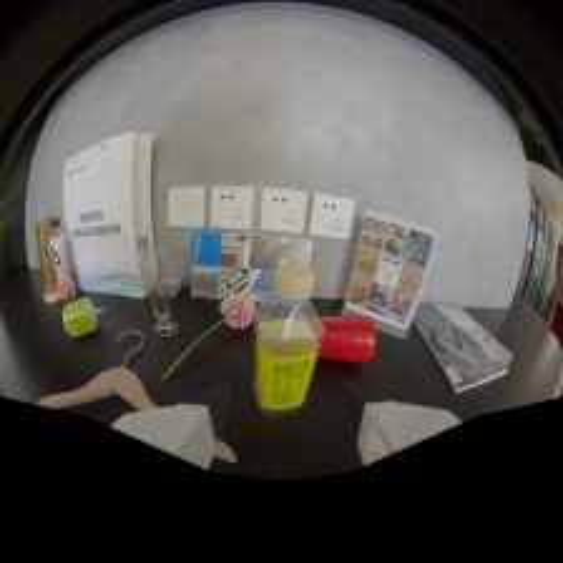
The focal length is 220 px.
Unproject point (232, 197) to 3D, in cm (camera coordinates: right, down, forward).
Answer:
(-9.6, -16.7, 39.8)

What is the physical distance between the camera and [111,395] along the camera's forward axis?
0.190 m

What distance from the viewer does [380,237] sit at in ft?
1.217

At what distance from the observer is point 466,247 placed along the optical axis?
1.442 feet

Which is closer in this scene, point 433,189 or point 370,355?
point 370,355

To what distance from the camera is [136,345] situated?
0.943ft

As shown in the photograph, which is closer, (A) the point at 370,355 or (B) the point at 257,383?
(B) the point at 257,383

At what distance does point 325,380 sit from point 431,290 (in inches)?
16.40

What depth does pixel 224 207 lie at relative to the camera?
15.98 inches

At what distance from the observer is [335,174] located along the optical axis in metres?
0.386

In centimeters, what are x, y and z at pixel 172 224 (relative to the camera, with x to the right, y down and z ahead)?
(-23.4, -12.4, 41.7)

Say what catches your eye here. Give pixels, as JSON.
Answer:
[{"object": "dark worktop", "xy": [503, 403]}]

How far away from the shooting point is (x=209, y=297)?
1.466 ft

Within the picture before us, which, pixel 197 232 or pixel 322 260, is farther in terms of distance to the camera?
pixel 322 260

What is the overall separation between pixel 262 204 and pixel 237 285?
168 mm

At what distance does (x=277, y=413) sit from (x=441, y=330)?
398 mm

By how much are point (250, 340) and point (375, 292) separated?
253 mm

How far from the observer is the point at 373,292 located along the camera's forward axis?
406 millimetres
